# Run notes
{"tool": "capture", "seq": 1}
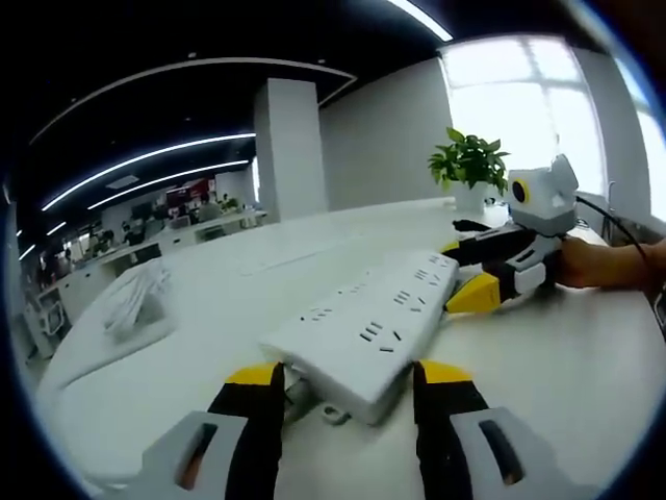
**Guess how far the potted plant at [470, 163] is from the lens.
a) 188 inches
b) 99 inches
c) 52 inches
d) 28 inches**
d) 28 inches

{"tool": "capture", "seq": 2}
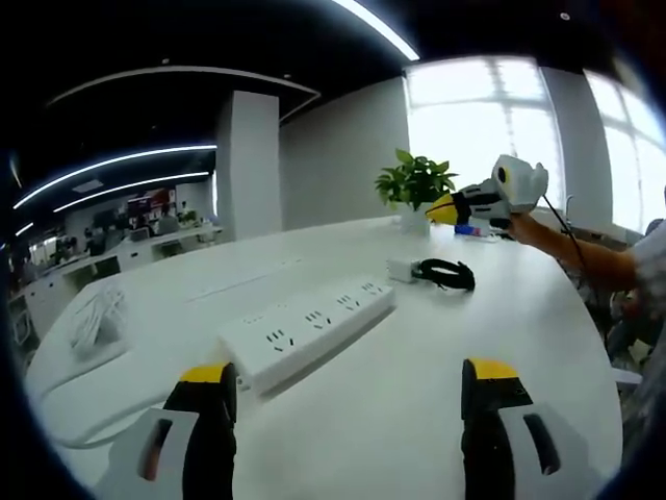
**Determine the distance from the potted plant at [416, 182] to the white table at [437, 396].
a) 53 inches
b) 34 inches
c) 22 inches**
b) 34 inches

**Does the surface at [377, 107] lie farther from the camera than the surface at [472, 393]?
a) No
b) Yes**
b) Yes

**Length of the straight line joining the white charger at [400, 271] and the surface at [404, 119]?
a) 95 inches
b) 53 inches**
a) 95 inches

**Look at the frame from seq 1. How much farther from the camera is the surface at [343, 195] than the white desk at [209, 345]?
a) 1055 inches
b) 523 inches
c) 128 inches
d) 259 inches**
c) 128 inches

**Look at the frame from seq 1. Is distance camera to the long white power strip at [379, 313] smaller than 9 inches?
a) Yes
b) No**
a) Yes

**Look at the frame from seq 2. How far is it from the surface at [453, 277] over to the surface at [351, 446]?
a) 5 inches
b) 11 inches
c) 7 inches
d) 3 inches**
b) 11 inches

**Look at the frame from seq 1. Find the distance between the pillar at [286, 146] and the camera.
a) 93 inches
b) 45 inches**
a) 93 inches

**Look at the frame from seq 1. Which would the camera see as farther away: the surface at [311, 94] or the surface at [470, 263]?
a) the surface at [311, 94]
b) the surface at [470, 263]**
a) the surface at [311, 94]

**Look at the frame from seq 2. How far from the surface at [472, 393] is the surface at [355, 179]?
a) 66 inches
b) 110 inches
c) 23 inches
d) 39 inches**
b) 110 inches

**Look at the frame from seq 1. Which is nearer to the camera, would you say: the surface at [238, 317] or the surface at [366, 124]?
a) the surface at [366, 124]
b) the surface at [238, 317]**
b) the surface at [238, 317]

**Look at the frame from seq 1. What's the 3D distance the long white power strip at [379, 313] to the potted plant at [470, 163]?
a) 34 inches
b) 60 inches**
a) 34 inches

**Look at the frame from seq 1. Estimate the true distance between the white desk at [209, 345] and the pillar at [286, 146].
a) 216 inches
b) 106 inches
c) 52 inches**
b) 106 inches

